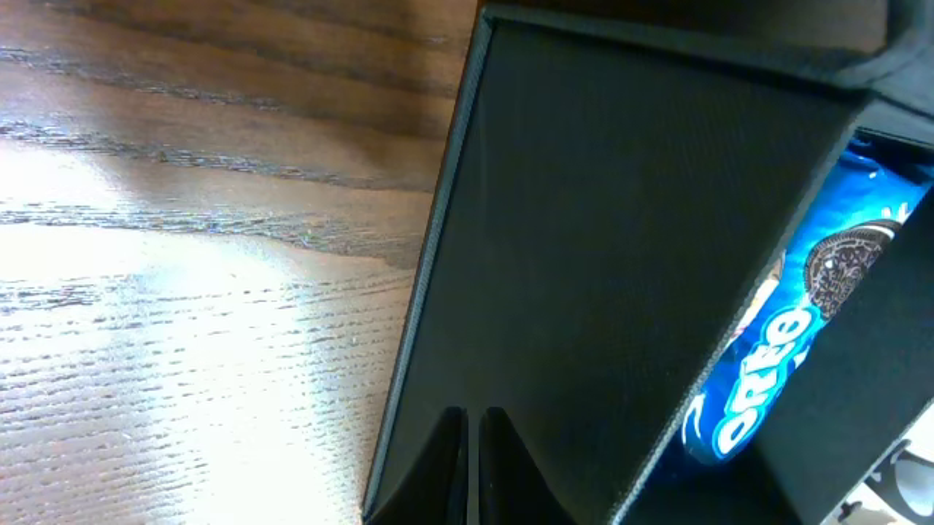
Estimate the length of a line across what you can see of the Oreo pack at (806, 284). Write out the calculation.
Physical size ~ 15.2 cm
Opposite edges: (689, 454), (891, 163)
Apparent size = sqrt((891 - 689)**2 + (454 - 163)**2) = 354 px
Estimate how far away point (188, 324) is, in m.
0.113
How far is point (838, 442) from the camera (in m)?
0.214
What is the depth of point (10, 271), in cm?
9.1
